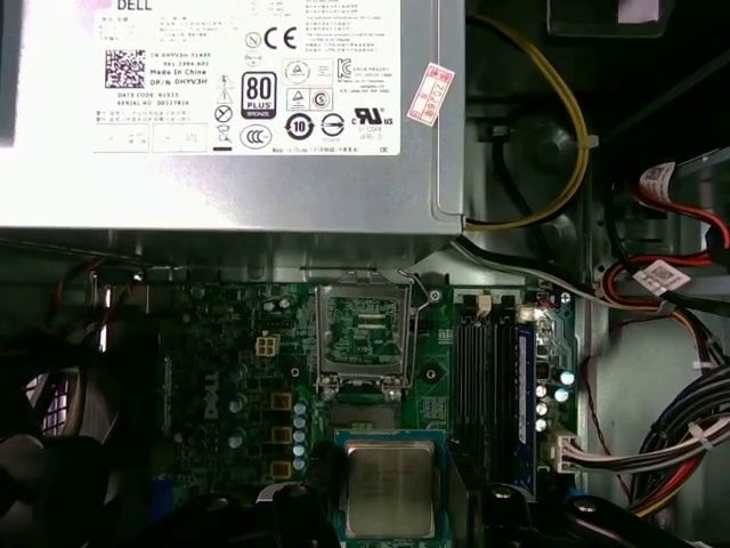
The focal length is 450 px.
[INFO] the cpu near (x=390, y=490) distance from lens: 0.148 m
[INFO] the socket near (x=363, y=336) ↔ the cpu near (x=390, y=490) distance: 0.109 m
[INFO] the spot at pixel (x=541, y=391) ↔ the spot at pixel (x=513, y=506) distance: 0.148 m
[INFO] farther from camera (the spot at pixel (x=513, y=506) vs the spot at pixel (x=541, y=391)): the spot at pixel (x=541, y=391)
[INFO] the socket near (x=363, y=336) depth estimate: 0.250 m
